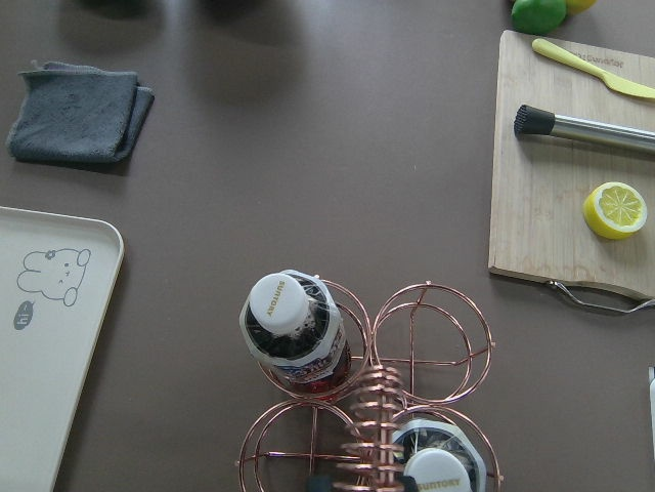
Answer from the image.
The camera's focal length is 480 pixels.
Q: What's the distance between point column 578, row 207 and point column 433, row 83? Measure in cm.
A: about 22.5 centimeters
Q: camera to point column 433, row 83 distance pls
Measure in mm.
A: about 588 millimeters
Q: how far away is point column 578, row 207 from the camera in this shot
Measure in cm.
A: about 52.0 centimeters
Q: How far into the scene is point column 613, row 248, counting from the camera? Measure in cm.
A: about 50.5 centimeters
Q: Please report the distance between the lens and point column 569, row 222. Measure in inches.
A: about 20.2 inches
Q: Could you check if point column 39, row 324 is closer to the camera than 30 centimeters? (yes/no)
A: no
